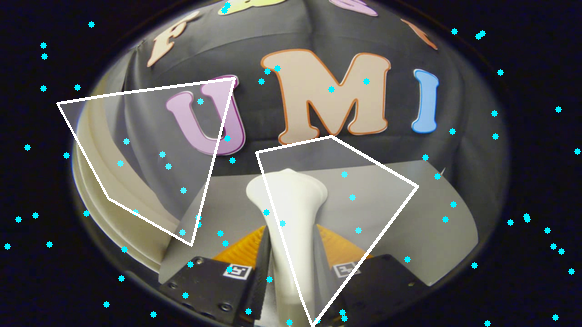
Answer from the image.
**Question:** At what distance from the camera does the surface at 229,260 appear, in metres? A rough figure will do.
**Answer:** ~0.07 m

